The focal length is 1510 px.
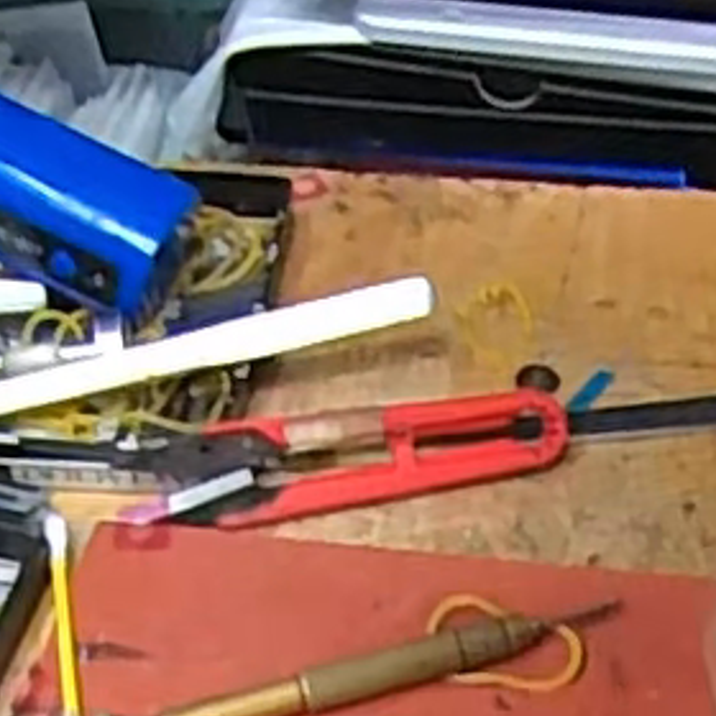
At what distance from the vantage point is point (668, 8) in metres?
0.419

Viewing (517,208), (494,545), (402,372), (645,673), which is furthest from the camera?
(517,208)

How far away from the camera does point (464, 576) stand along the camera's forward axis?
0.320 metres

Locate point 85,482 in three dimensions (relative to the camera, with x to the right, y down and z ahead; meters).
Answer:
(-0.064, 0.029, 0.351)

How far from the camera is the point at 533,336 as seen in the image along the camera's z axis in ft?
1.268

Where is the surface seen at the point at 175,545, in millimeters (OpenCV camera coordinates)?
(-41, 42, 332)

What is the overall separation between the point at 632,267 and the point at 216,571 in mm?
147

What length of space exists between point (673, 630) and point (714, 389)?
0.081 metres

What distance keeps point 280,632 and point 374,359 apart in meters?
0.089

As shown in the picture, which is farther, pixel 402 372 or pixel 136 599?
pixel 402 372

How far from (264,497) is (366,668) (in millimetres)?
56

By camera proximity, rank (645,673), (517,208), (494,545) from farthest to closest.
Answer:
(517,208) > (494,545) > (645,673)

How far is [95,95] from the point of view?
24.78 inches

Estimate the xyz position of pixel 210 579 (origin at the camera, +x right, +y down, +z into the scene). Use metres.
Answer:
(-0.032, 0.048, 0.324)

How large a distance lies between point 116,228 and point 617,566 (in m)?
0.143

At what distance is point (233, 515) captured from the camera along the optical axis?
338 millimetres

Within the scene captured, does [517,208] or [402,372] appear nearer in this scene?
[402,372]

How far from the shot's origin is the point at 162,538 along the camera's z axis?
334 millimetres

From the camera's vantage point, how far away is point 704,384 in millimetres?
371

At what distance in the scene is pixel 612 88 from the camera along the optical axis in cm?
44.1

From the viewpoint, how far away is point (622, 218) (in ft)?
1.373

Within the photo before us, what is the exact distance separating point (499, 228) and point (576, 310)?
3.7 centimetres

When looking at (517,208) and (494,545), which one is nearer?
(494,545)
